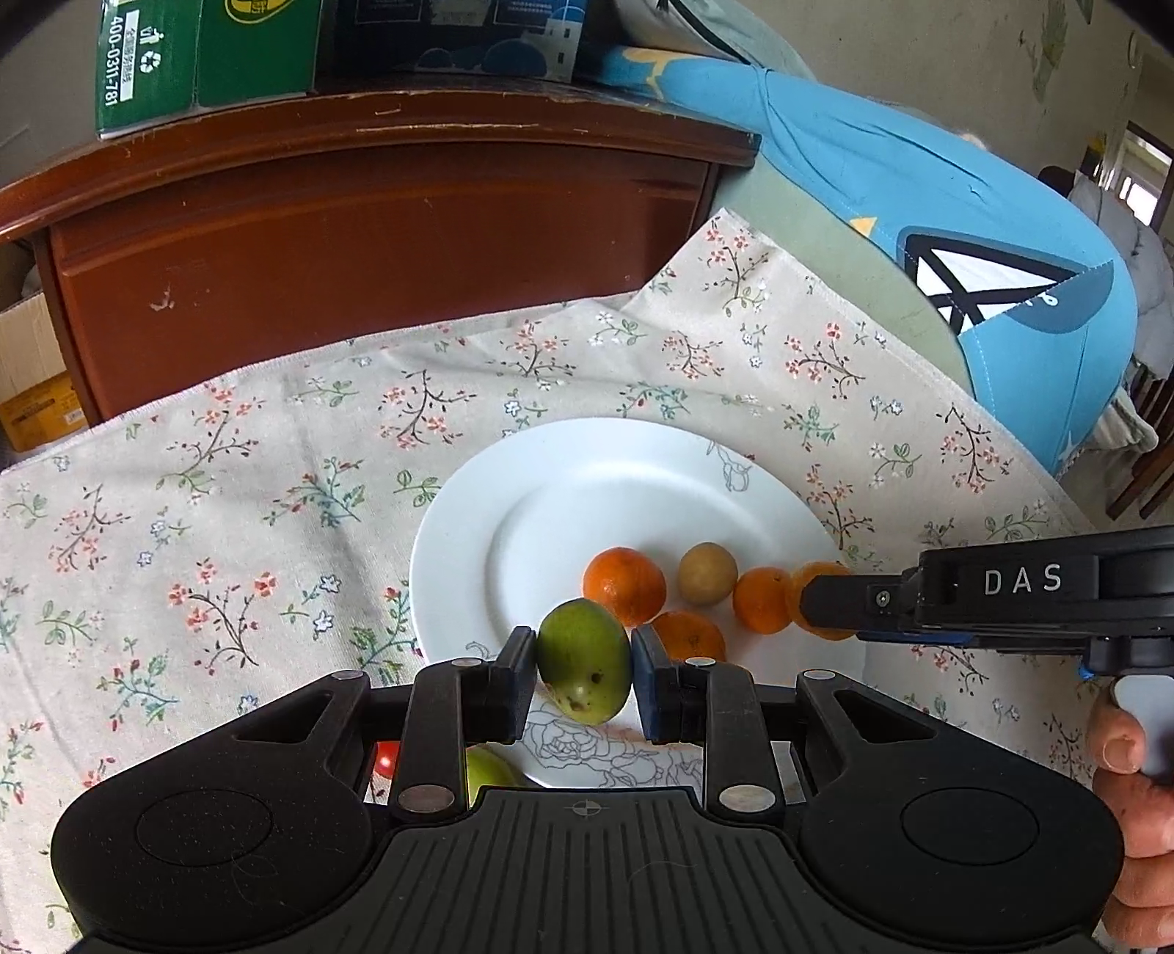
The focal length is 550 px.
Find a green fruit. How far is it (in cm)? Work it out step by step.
Position in the image: (585, 654)
Edge pixels: (556, 608), (617, 712)
Size in the image = √((617 - 556)² + (712 - 608)²) = 121 px
Real size ≈ 3.5 cm
Distance = focal length × real size / size in the image = 550 × 3.5 / 121 = 15.9 cm
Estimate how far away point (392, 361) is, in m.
0.303
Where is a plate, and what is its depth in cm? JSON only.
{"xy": [511, 531], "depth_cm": 24.6}
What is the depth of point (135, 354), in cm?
22.3
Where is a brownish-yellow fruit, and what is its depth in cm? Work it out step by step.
Position in the image: (706, 574)
Edge pixels: (707, 542), (707, 605)
Size in the image = 605 - 542 = 63 px
Real size ≈ 2.7 cm
Distance = focal length × real size / size in the image = 550 × 2.7 / 63 = 23.6 cm
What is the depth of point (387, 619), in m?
0.211
